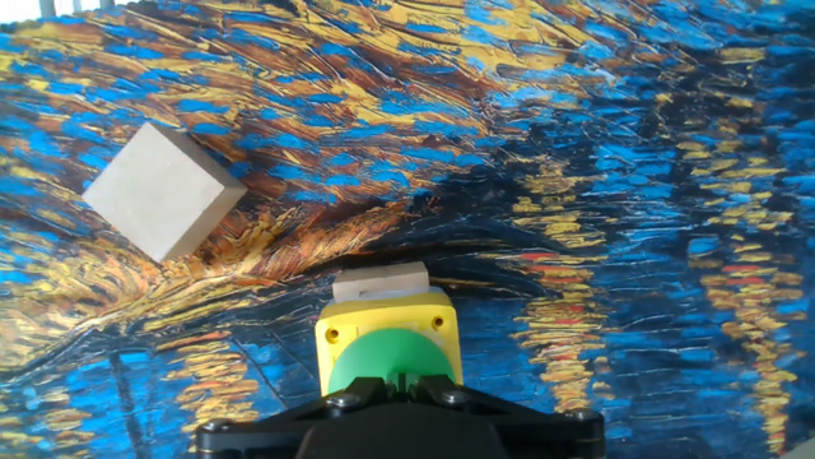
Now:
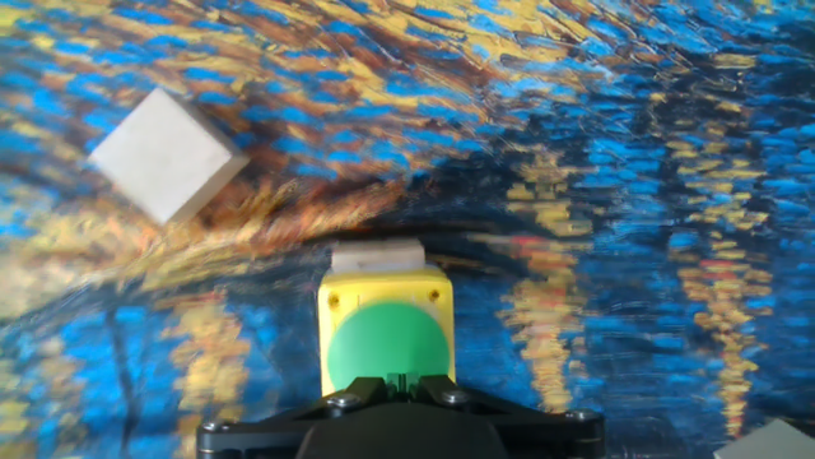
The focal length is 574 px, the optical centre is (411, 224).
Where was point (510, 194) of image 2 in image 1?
[516, 208]
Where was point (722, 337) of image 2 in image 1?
[754, 346]
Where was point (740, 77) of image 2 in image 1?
[749, 71]
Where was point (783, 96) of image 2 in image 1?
[796, 87]
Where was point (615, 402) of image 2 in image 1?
[645, 423]
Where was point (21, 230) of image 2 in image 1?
[23, 275]
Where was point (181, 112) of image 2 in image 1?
[170, 145]
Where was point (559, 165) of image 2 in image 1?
[565, 173]
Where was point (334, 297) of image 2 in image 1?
[332, 329]
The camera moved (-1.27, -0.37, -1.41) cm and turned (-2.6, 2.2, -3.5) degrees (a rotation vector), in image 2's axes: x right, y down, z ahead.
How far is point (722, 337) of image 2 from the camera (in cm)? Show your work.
In image 1: (754, 346)
Lens distortion: small
Corrected for the turn = (754, 346) rotated by (2.6, -2.2, 3.5) degrees = (715, 336)
Shift in x = 715 − 722 = -7 px, too small to triangulate
Depth ≈ 44.1 cm
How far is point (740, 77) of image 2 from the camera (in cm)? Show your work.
In image 1: (749, 71)
Lens distortion: small
Corrected for the turn = (749, 71) rotated by (2.6, -2.2, 3.5) degrees = (733, 67)
Shift in y = 67 − 77 = -10 px
Pixels from centre = 67 − 224 = -157 px
Depth = (focal length × move down − pixels from centre × move ahead) / shift = (574 × (-0.37) − (-157) × (-1.41)) / (-10) = (-212.38 − 221.37) / (-10) = -433.75 / (-10) = 43.4 cm
